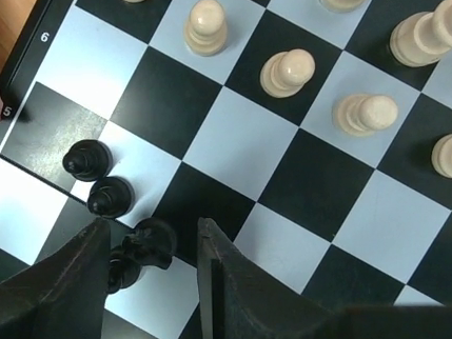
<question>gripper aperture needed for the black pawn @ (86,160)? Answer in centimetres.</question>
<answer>1.6 cm.</answer>
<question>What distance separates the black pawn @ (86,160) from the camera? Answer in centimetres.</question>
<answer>15.6 cm.</answer>
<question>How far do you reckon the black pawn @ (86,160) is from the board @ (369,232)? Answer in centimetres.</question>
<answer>10.6 cm.</answer>
